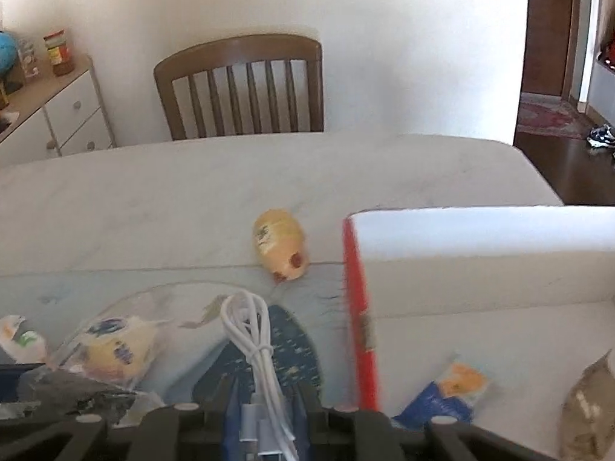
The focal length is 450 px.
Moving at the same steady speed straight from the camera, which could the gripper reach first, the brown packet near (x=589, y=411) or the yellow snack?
The brown packet.

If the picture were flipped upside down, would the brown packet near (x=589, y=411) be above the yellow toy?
Yes.

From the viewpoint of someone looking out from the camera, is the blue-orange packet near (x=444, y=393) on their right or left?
Right.

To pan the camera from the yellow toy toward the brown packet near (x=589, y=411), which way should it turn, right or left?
Right.

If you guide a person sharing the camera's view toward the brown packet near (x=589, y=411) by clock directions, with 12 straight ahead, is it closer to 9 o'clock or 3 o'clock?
3 o'clock.

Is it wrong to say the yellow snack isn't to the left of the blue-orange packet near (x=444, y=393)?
Yes.

